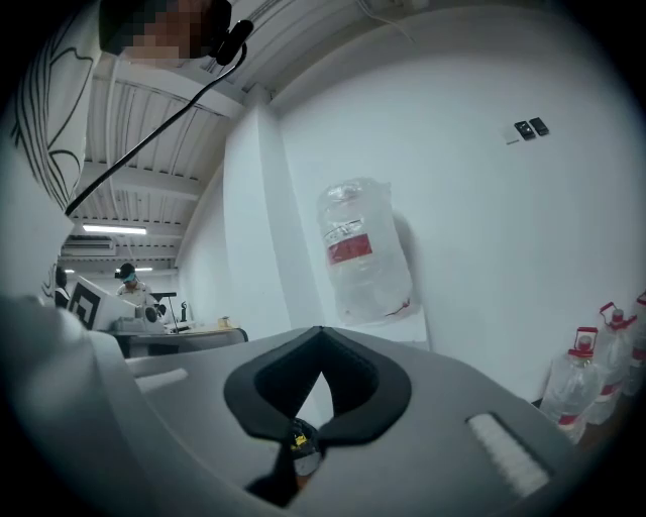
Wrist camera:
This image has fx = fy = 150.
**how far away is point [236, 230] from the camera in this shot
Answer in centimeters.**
About 89 cm.

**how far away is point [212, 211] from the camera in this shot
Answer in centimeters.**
About 177 cm.

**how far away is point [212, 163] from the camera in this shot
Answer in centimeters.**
About 164 cm.

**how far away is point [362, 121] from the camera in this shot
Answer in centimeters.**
About 67 cm.

